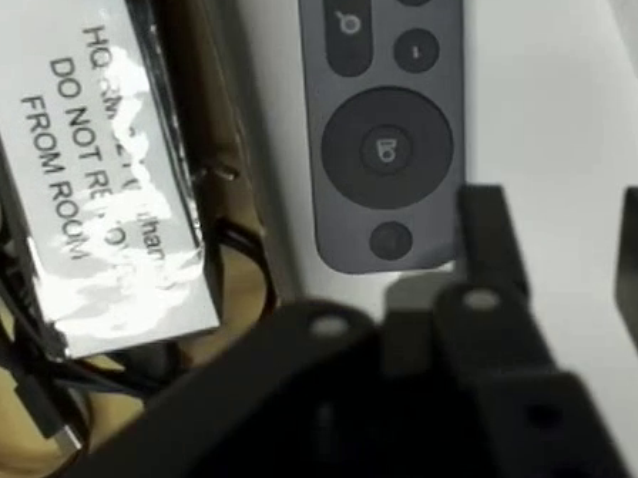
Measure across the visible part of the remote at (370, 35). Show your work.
Real size ~ 4.6 cm
Edges: (302, 40), (464, 29)
Size in the image = sqrt((464 - 302)**2 + (40 - 29)**2) = 162 px
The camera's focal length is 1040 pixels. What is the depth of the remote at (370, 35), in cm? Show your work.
Depth = focal length * real size / size in the image = 1040 * 4.6 / 162 = 29.5 cm
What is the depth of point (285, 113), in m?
0.306
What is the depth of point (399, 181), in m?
0.311
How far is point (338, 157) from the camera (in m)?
0.308
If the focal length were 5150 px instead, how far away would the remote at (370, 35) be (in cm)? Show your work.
Depth = focal length * real size / size in the image = 5150 * 4.6 / 162 = 146.2 cm
